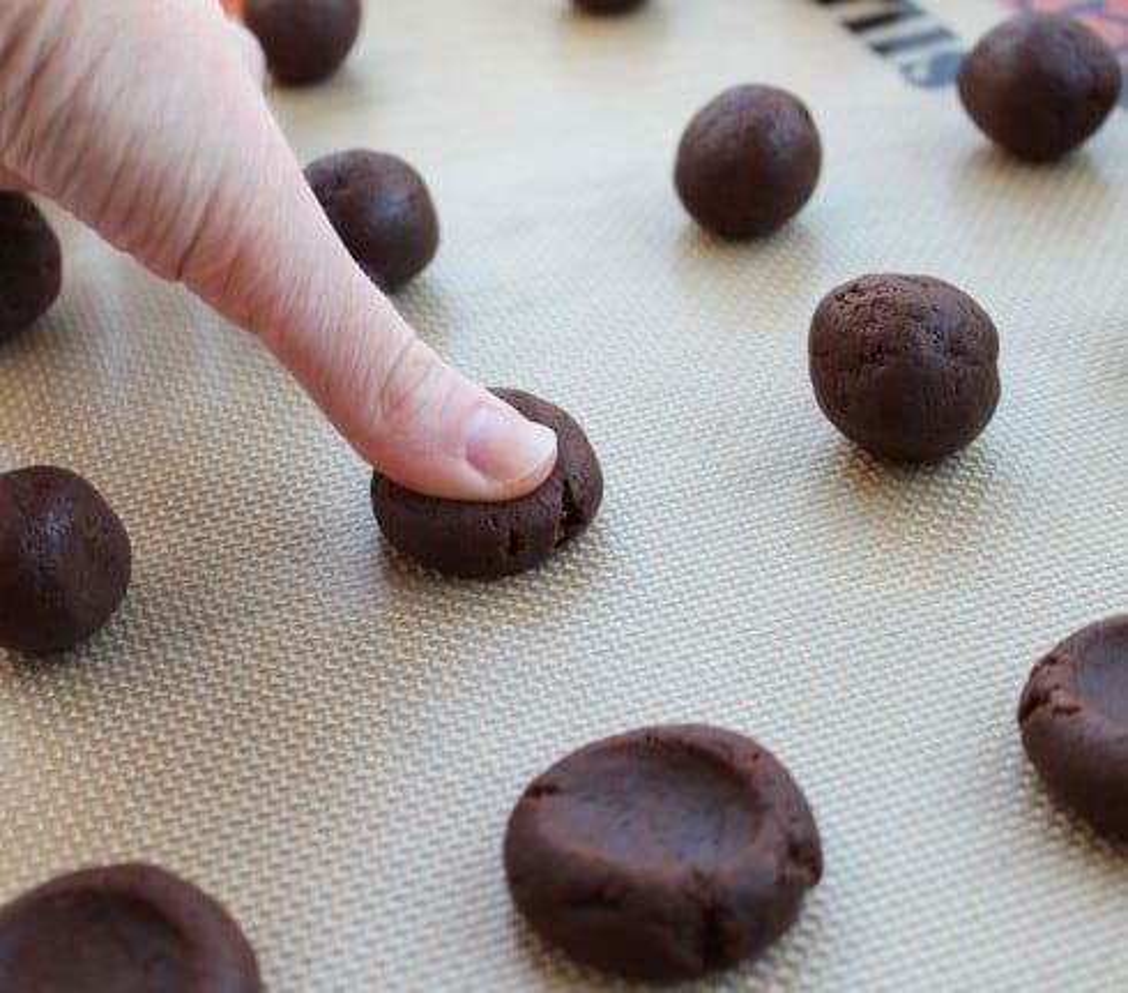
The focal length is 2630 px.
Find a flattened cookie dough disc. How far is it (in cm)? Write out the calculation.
Location: (664, 851)
Edges: (505, 865), (818, 839)
Size in pixels = √((818 − 505)² + (865 − 839)²) = 314 px
Actual size ≈ 3.9 cm
Distance from the camera = focal length × actual size ÷ size in pixels = 2630 × 3.9 ÷ 314 = 32.7 cm
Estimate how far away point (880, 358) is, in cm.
39.1
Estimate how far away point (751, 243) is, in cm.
45.9
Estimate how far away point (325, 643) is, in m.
0.38
